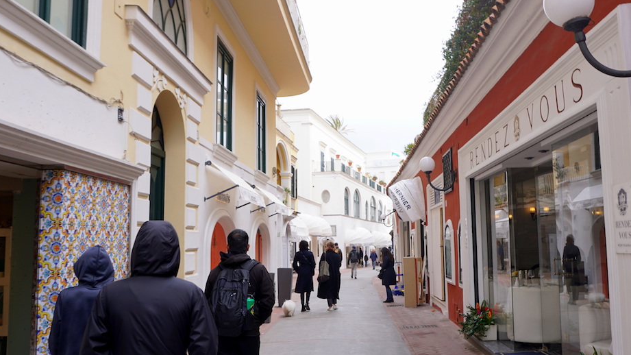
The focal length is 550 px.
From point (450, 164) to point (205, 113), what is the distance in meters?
5.07

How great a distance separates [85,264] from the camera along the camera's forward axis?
169 inches

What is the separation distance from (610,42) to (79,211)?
5.06 m

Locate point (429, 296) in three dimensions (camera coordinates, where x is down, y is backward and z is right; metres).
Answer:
(3.31, -15.09, 3.19)

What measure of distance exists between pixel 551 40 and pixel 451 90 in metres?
4.27

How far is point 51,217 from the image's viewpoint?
5.41 m

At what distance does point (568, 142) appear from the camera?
207 inches

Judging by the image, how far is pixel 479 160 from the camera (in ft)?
28.6

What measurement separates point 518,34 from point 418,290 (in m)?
10.3

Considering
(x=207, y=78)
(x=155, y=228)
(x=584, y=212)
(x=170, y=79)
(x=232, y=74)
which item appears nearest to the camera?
(x=155, y=228)

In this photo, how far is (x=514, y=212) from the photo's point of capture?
7963 millimetres

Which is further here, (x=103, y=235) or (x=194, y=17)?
(x=194, y=17)

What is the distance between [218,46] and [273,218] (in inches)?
231

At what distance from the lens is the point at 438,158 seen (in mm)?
13335

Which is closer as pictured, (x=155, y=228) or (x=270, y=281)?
(x=155, y=228)

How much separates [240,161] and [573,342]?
892 centimetres

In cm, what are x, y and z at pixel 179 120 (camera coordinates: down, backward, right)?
(-89, -892, -214)

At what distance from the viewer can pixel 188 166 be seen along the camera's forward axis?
9.09 metres

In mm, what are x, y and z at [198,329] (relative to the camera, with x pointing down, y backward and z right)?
(835, -3086, -636)

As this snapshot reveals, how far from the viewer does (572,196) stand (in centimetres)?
520

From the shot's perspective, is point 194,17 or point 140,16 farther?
point 194,17

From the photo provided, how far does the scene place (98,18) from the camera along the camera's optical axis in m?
6.26

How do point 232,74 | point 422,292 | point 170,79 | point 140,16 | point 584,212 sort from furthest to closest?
point 422,292
point 232,74
point 170,79
point 140,16
point 584,212
